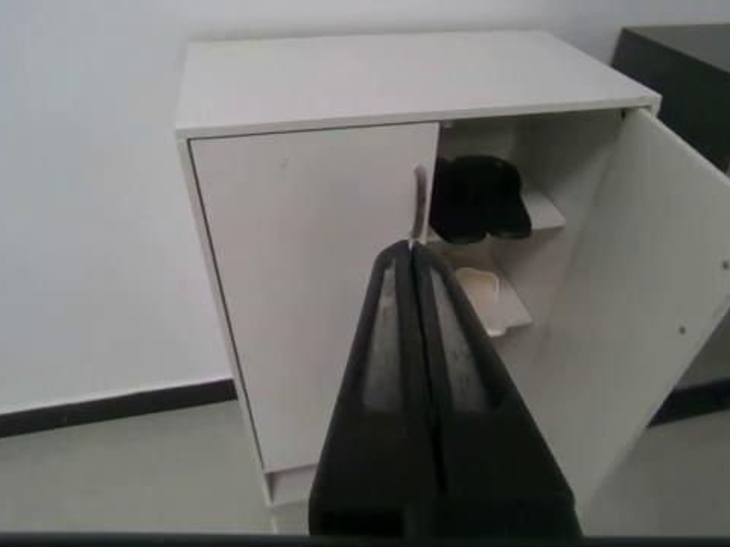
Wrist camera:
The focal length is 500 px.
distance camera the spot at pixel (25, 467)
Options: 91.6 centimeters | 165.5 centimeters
91.6 centimeters
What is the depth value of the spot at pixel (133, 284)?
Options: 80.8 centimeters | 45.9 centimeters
80.8 centimeters
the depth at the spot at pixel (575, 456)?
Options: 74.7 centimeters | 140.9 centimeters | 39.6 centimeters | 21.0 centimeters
74.7 centimeters
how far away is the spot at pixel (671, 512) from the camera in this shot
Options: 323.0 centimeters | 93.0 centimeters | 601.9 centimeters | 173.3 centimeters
93.0 centimeters
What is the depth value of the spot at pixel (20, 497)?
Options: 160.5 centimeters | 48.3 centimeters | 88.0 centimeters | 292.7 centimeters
88.0 centimeters
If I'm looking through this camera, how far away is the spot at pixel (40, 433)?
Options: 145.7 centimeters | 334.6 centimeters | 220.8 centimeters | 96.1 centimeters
96.1 centimeters
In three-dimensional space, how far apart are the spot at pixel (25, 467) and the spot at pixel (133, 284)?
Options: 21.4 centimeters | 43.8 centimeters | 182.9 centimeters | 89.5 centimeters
43.8 centimeters
